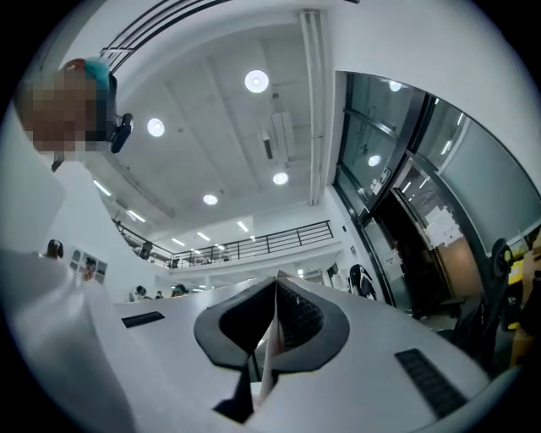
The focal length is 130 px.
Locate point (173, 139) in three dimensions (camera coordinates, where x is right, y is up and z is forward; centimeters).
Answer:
(-361.6, 262.8, 330.0)

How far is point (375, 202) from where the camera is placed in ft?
7.555

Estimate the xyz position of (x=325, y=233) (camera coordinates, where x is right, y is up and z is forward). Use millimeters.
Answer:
(1812, -735, 4711)

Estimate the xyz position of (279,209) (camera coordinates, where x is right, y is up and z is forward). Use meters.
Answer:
(0.066, 0.241, 5.593)

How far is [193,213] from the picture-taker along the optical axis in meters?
6.057

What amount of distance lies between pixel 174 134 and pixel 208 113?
1403 millimetres

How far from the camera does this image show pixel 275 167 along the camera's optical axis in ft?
16.614

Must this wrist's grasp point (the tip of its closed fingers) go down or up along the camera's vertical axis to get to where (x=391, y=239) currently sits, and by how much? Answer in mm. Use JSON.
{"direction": "down", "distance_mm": 456}

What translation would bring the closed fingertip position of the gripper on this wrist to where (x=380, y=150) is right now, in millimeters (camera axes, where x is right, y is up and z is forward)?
(2034, 1313, 1843)

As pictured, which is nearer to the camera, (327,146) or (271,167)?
(327,146)

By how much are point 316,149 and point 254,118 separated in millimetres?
2211

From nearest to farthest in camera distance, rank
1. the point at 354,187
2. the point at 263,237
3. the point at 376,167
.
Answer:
the point at 376,167 → the point at 354,187 → the point at 263,237

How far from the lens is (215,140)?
3.847 m

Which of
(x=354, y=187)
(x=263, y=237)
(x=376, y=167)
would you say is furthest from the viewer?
(x=263, y=237)

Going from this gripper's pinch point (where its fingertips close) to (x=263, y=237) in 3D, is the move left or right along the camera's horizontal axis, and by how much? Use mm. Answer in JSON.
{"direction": "left", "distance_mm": 583}

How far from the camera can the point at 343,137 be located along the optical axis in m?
2.948

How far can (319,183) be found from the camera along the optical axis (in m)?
4.572

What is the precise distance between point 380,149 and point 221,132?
14.957 ft

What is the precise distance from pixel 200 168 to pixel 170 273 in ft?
16.213

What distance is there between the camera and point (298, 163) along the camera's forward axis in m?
4.608

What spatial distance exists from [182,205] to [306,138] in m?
6.597

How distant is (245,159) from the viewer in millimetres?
4606

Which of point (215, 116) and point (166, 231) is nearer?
point (215, 116)

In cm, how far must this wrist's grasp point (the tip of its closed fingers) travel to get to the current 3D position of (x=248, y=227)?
774.5

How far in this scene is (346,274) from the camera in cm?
352.1

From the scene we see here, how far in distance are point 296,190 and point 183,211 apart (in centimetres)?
610.2
